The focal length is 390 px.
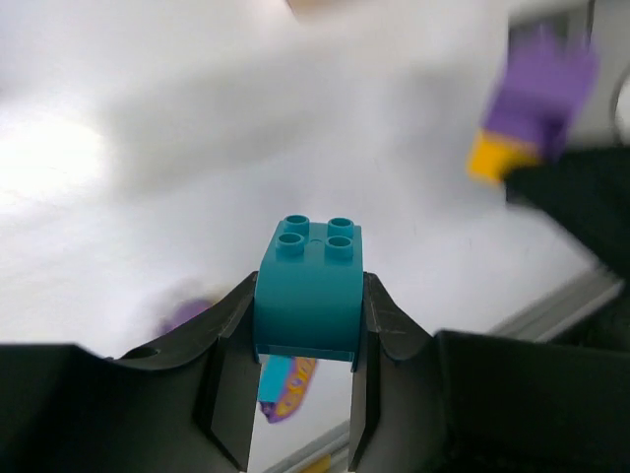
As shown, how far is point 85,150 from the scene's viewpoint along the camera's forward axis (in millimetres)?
202

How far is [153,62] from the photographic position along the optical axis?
0.674 ft

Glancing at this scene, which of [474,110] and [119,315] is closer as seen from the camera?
[119,315]

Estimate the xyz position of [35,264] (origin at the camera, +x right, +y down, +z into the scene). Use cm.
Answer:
(-14.9, 1.3, 20.4)

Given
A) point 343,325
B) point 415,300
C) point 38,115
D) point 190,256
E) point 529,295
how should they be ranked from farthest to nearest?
point 529,295, point 415,300, point 190,256, point 38,115, point 343,325

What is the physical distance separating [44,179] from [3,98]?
41 millimetres

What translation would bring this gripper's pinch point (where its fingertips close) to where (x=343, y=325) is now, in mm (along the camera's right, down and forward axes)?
(14, 8, -37)

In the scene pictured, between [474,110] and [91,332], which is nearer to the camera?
[91,332]

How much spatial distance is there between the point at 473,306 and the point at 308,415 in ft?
0.582

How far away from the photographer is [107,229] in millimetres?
215

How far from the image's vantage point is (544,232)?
1.220 feet

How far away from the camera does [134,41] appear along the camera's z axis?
200 millimetres

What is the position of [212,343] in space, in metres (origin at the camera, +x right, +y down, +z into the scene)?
(-0.022, 0.022, 0.081)

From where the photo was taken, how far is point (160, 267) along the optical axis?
232mm

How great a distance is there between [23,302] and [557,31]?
1.408ft

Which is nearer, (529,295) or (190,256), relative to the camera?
(190,256)

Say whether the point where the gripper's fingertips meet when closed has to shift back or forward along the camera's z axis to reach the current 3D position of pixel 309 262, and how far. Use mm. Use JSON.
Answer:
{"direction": "back", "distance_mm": 27}

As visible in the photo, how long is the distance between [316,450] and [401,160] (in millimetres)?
244

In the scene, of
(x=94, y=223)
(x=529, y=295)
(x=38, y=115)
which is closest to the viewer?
(x=38, y=115)

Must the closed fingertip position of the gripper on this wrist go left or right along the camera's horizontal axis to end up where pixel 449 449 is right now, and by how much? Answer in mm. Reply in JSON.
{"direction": "right", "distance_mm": 19}

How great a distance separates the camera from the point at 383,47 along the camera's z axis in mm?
258

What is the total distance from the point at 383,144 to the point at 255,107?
9.5 cm

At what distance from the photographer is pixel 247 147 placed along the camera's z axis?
236 millimetres

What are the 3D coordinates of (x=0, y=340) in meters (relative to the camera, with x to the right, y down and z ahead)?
(-0.169, 0.054, 0.206)

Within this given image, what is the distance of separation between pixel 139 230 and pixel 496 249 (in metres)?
0.296

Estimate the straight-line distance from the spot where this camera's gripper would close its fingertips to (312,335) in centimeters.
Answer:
3.8

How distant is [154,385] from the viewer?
0.169 ft
